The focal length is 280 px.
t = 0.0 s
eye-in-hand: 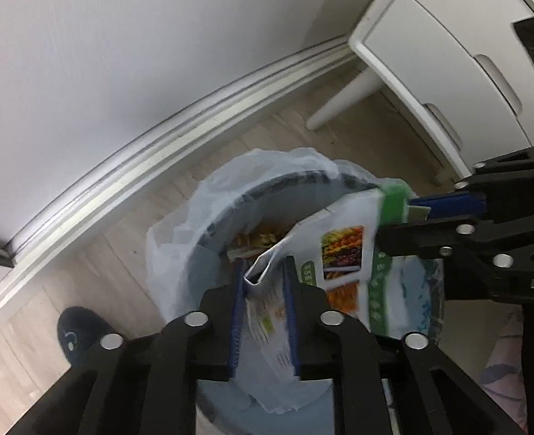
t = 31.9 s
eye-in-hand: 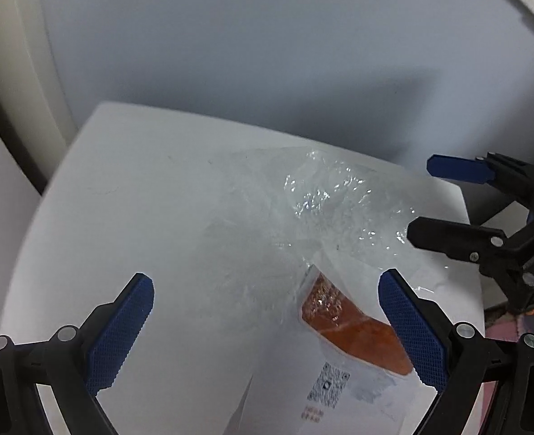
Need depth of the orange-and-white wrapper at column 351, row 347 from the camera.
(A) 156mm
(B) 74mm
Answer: A
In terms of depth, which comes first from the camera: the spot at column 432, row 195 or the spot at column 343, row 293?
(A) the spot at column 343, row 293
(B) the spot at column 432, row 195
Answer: A
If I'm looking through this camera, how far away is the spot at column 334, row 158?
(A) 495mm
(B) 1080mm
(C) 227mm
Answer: C
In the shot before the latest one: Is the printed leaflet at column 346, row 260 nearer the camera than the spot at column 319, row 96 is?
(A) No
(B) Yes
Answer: B
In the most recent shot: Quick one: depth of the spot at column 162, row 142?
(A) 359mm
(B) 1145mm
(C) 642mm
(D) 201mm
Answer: D
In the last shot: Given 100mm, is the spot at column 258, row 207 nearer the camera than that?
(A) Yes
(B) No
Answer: B
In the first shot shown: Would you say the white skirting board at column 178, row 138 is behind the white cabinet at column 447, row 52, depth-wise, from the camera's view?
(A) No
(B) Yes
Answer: B
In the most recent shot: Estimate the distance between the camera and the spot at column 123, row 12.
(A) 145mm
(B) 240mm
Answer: A
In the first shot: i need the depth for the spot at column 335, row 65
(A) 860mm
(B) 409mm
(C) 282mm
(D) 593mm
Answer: D
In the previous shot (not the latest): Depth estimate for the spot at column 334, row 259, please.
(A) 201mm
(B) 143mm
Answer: B
